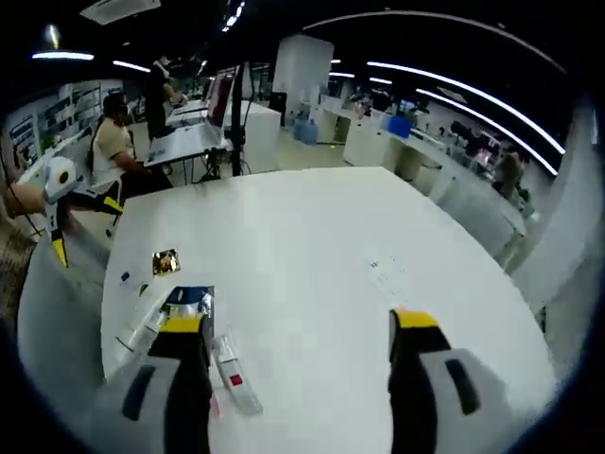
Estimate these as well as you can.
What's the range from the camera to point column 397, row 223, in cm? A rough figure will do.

approx. 57 cm

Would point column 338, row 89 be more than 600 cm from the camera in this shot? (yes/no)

no

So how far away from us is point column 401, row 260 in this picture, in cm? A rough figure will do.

approx. 45 cm

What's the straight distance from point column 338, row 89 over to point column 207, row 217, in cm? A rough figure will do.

approx. 549 cm

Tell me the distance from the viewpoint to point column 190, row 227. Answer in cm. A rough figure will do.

approx. 43 cm

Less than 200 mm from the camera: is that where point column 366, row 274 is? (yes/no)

no

